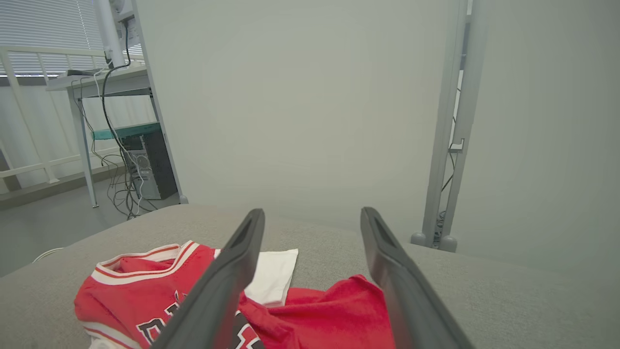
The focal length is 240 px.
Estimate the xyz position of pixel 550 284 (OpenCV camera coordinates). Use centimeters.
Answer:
(31.3, 11.8, 29.7)

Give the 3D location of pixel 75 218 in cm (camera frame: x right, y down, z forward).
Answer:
(-147.6, 16.1, 145.7)

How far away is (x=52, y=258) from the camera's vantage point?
40.9cm

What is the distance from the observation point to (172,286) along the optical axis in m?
0.258

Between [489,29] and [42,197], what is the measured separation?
2429 millimetres

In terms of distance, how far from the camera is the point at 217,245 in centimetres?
40.2

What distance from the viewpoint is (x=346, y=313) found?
0.239 metres

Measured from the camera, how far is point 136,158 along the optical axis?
1583 mm

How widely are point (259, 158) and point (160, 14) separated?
1.894ft

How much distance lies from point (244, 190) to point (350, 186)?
1.313ft

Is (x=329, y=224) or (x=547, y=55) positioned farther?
(x=329, y=224)

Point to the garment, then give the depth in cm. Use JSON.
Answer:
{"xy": [339, 310], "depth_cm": 24.1}

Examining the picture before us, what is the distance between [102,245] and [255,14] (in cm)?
66.1

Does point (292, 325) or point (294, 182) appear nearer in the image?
point (292, 325)

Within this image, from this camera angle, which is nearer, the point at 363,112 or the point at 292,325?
the point at 292,325

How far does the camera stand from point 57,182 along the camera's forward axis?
1618mm

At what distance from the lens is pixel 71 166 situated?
171.7 cm

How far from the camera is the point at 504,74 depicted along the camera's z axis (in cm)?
47.0
